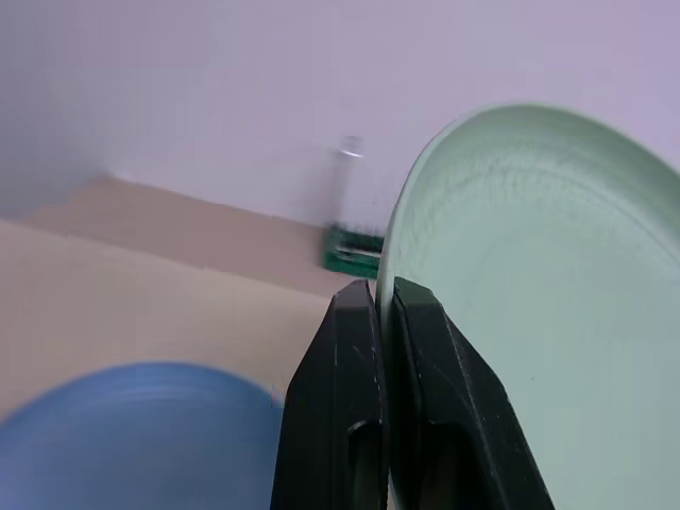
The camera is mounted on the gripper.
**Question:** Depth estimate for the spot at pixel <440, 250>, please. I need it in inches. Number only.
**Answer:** 5.2

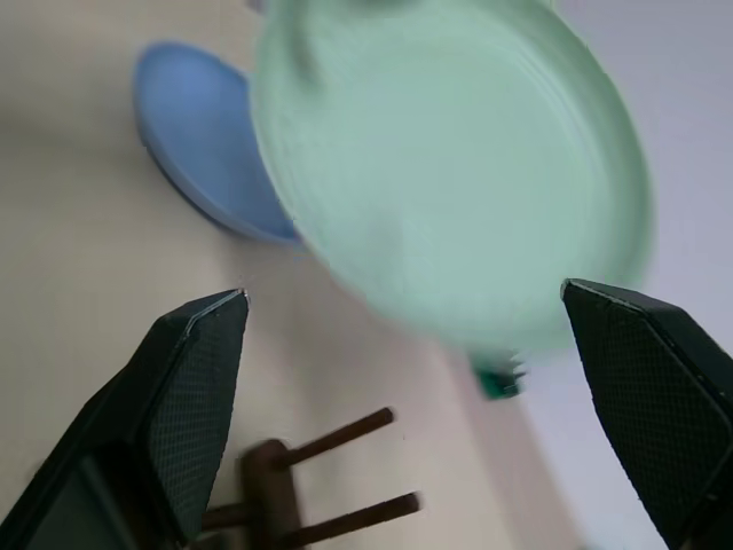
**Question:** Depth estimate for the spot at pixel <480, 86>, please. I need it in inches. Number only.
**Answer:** 9.0

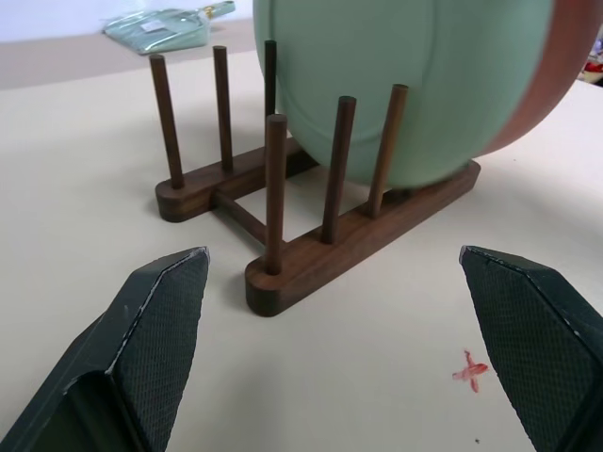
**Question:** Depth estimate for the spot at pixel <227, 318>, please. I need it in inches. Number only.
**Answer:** 7.1

